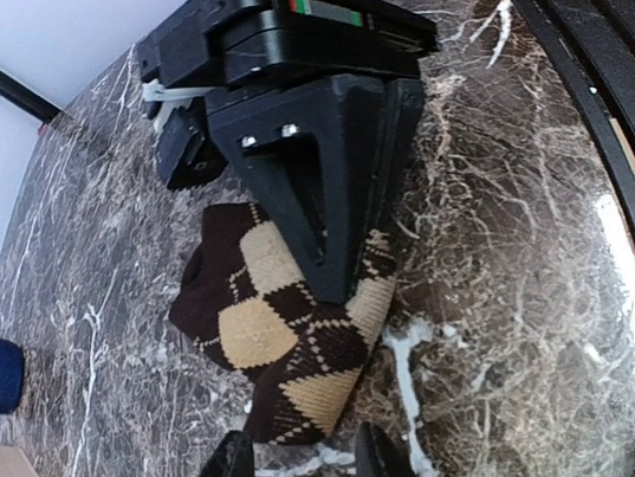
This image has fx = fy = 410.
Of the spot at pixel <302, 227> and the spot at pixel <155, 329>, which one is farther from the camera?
The spot at pixel <155, 329>
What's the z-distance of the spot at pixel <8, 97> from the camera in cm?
57.8 centimetres
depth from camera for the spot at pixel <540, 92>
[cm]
16.0 centimetres
